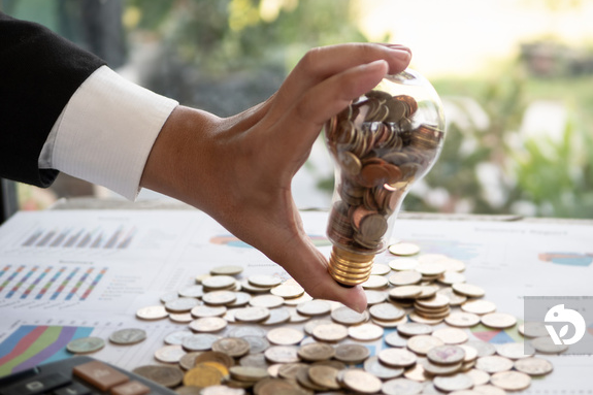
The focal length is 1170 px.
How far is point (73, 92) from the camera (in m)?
0.576
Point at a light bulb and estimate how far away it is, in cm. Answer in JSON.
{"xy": [377, 166], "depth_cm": 54.5}
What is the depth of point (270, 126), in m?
0.544
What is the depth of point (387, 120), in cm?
54.3
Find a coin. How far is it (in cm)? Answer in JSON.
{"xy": [161, 374], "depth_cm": 53.5}
